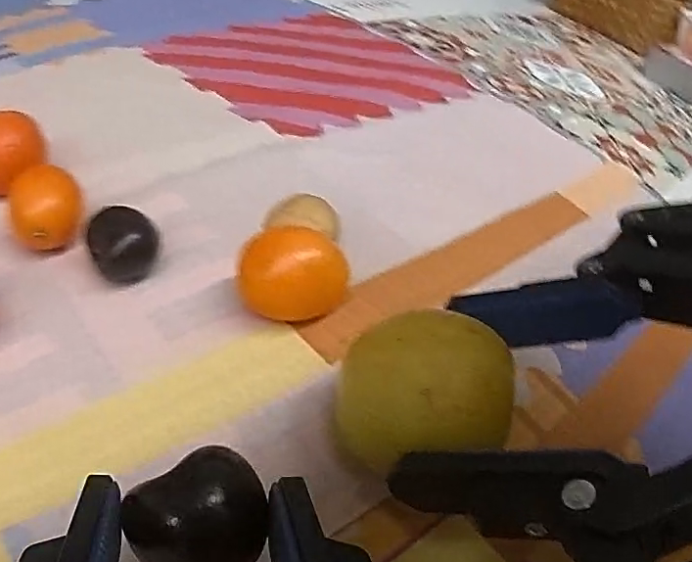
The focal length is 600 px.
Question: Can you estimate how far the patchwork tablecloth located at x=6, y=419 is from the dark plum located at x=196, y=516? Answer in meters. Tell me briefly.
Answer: 0.083 m

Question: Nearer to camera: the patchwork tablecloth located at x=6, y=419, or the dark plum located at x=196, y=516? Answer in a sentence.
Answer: The closer one is the dark plum.

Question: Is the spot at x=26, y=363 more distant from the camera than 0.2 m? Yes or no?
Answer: No.

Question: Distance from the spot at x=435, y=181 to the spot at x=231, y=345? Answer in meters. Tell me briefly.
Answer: Close to 0.152 m.

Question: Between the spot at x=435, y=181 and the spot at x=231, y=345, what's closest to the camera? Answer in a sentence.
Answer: It's the spot at x=231, y=345.

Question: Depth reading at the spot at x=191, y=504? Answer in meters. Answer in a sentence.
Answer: The camera is 0.108 m from the spot at x=191, y=504.

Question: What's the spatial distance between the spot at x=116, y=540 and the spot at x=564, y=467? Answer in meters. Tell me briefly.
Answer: Around 0.091 m, point to point.

